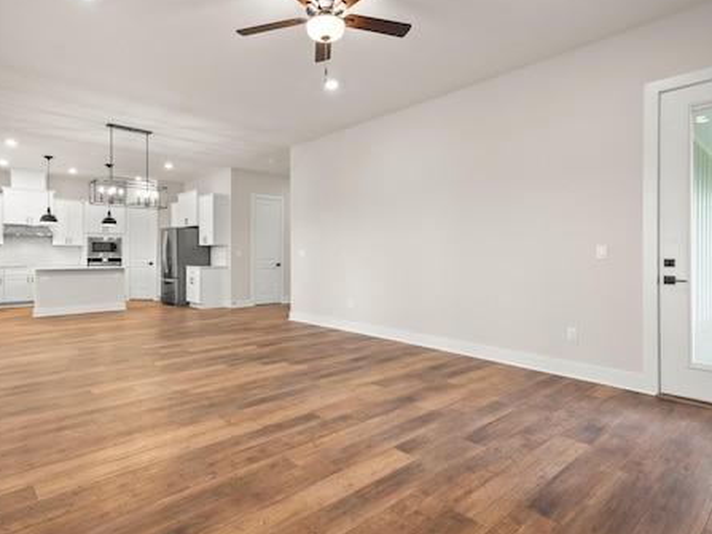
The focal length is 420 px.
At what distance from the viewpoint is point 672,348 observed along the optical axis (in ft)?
11.4

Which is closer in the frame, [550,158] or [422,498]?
[422,498]

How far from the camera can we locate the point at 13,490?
6.11ft

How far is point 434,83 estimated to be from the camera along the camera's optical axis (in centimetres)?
451

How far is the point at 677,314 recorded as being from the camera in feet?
11.3

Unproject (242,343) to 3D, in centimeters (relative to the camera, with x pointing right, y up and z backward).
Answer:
(-141, -93, -508)

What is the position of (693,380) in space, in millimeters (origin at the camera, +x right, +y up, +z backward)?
(2488, -832, -3392)

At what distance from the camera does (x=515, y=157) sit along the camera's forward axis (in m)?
4.29

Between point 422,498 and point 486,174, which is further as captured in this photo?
point 486,174

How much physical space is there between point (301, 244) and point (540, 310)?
13.0ft

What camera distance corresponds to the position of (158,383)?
346 centimetres

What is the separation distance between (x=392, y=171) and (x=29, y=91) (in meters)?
4.32

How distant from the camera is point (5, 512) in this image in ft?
5.57

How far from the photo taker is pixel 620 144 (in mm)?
3648

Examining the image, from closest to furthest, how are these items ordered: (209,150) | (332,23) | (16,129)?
(332,23) → (16,129) → (209,150)

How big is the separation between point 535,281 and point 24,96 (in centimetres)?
588

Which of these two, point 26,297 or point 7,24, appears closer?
point 7,24

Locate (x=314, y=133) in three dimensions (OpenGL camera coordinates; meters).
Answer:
(-0.65, 2.04, -6.26)

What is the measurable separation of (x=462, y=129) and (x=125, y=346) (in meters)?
4.62

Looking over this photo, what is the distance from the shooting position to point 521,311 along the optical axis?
14.1 ft

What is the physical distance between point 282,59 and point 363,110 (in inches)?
67.2

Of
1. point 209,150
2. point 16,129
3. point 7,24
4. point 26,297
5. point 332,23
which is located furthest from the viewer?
point 26,297

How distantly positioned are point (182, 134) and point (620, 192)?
555cm
